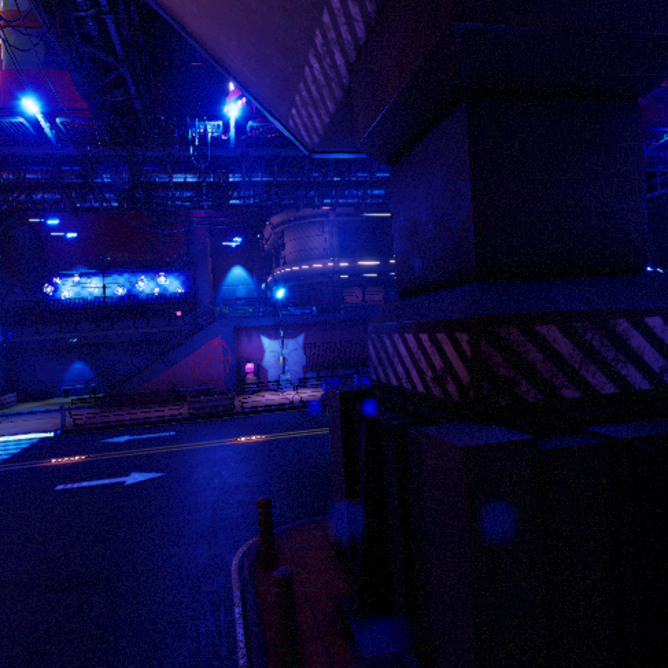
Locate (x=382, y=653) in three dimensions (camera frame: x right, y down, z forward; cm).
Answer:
(50, 342, 470)

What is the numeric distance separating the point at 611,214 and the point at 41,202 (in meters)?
23.1

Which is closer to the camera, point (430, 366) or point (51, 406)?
point (430, 366)

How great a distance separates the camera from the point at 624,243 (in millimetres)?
5135

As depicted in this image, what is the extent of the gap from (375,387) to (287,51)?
561 cm

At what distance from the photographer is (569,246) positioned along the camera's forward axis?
4.95 m

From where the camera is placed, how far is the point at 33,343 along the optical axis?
29.0 m

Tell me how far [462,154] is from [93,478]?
498 inches

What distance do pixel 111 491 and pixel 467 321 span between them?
10.6 m

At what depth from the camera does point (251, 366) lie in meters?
26.9

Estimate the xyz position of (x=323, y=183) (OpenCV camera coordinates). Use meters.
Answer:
(-0.66, -7.81, 22.98)

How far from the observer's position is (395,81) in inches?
204

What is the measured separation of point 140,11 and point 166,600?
24.1 meters

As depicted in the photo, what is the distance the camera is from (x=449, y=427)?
3958 mm

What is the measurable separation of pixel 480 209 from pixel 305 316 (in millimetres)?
23406

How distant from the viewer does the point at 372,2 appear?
5.44 metres

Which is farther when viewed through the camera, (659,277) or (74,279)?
(74,279)

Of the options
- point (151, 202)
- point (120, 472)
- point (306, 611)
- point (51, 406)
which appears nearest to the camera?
point (306, 611)

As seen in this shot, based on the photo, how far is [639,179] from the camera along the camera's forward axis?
5.19m

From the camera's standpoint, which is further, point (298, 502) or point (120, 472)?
point (120, 472)

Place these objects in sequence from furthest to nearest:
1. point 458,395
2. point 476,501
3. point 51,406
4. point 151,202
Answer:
point 51,406 > point 151,202 > point 458,395 > point 476,501

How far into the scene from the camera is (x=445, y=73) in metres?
4.55

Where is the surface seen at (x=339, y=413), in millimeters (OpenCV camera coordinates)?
(56, 1187, 6518)
